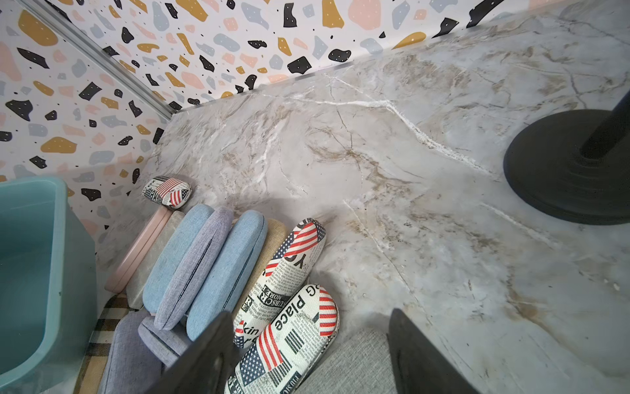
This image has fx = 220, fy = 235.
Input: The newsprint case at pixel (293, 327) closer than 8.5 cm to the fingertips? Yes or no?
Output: no
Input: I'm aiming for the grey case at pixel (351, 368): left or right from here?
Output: For the grey case at pixel (351, 368), it's right.
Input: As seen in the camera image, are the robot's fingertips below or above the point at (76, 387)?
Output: In the camera image, the robot's fingertips are above the point at (76, 387).
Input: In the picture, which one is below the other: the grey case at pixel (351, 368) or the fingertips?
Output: The grey case at pixel (351, 368) appears below the fingertips in the picture.
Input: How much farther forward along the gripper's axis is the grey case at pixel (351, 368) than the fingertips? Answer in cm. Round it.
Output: The grey case at pixel (351, 368): 5 cm.
